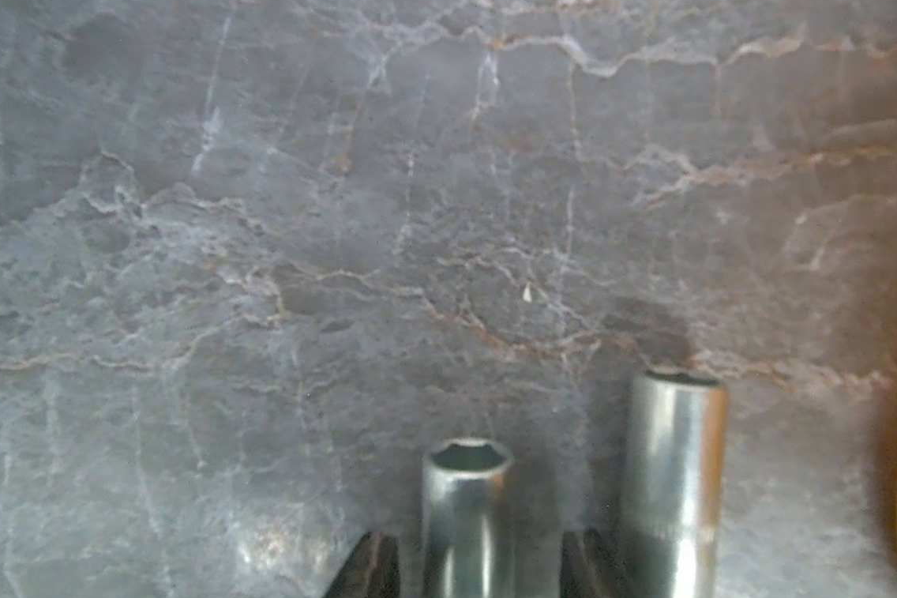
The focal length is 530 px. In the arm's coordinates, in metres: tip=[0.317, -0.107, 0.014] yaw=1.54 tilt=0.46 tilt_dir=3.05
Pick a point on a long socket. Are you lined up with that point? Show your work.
Long socket: pixel (468, 518)
Going straight down, the gripper lands at: (476, 553)
Gap right in the picture ≈ -0.001 m
Gap up in the picture ≈ 0.009 m
Picture right, in the arm's axes = (cos(yaw), sin(yaw)) = (cos(1.54), sin(1.54)) = (0.031, 1.000)
Picture up, in the arm's axes = (-sin(yaw), cos(yaw)) = (-1.000, 0.031)
Move = gap right × picture right + gap up × picture up = -0.001 × (0.031, 1.000) + 0.009 × (-1.000, 0.031) = (-0.009, -0.001) m
New position = tip + move = (0.317, -0.107) + (-0.009, -0.001) = (0.308, -0.108) m
Length of the move = √((-0.009)² + (-0.001)²) = 0.009 m
Lined up (within 0.02 m)? 0.009 < 0.02, so yes
